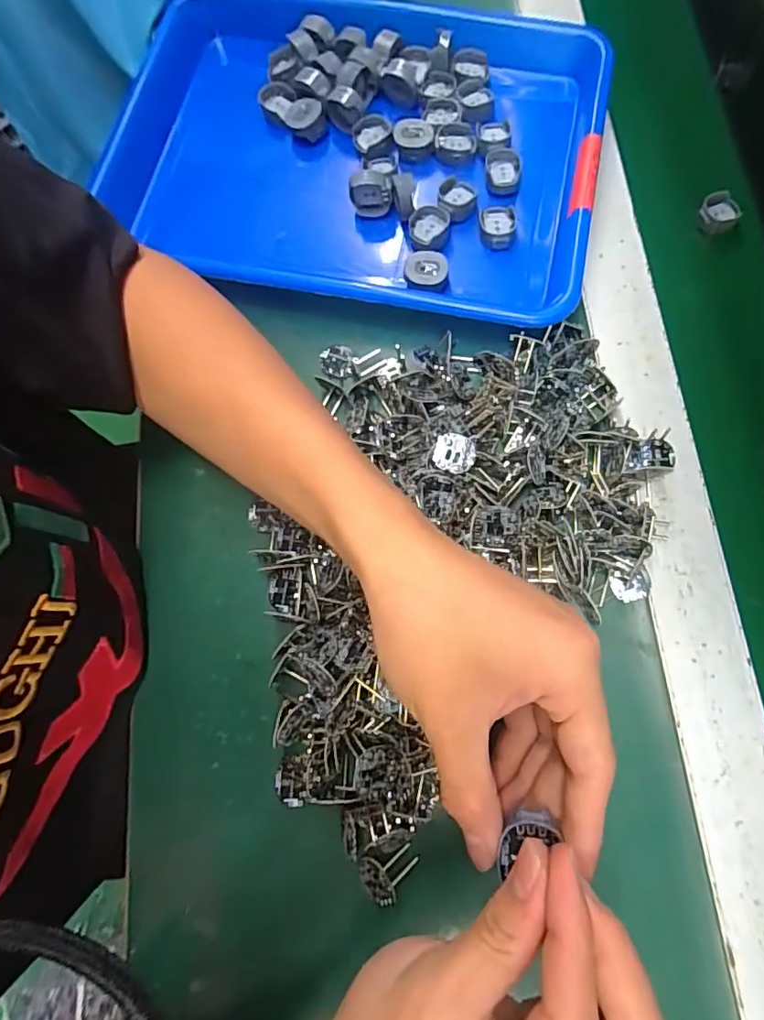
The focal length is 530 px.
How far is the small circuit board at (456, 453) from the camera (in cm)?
31.0
